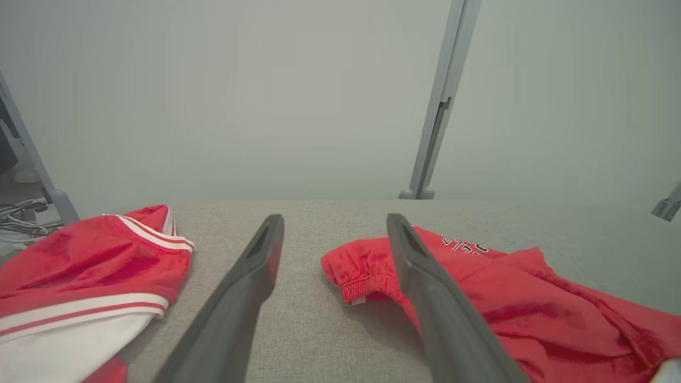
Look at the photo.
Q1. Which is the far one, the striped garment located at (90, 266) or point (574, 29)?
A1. point (574, 29)

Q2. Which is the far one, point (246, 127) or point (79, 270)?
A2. point (246, 127)

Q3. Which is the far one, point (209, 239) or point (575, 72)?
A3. point (575, 72)

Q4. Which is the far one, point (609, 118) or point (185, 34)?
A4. point (609, 118)

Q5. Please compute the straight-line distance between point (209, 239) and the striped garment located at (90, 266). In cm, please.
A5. about 12.4 cm

